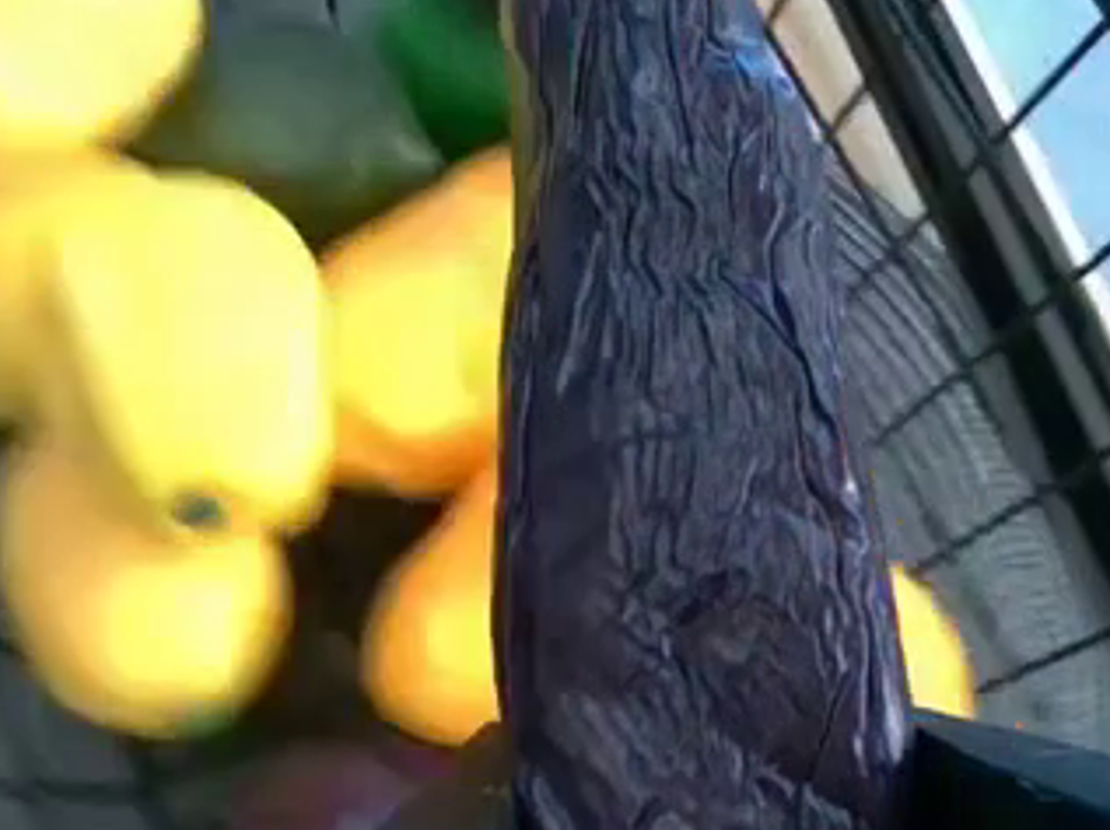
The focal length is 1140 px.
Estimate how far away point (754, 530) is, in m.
0.090
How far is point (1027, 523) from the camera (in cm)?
28.7
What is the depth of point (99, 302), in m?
0.170
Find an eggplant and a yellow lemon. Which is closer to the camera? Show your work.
Eggplant: pixel (702, 702), depth ≈ 8.6 cm
Yellow lemon: pixel (141, 607), depth ≈ 19.2 cm
Depths: 8.6 < 19.2
Closer to the camera: eggplant
